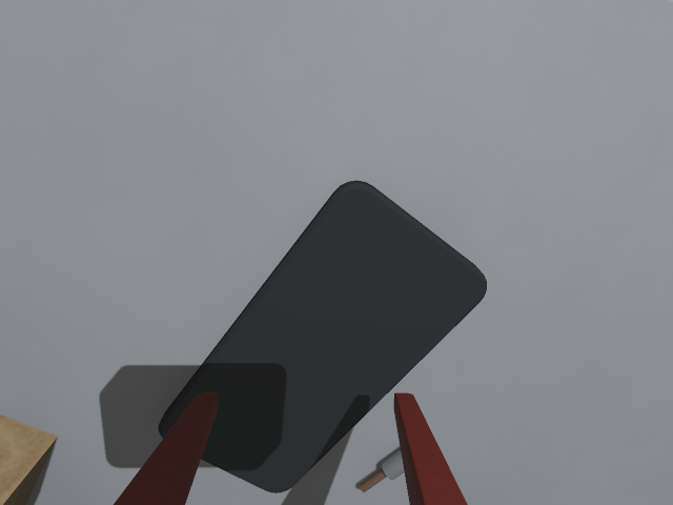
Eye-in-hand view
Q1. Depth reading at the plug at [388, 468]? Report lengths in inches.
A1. 7.2

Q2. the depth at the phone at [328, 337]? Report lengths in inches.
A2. 6.1

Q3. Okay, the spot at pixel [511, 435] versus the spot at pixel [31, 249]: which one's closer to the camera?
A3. spot at pixel [31, 249]

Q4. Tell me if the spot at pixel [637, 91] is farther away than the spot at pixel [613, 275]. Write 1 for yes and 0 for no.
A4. 0

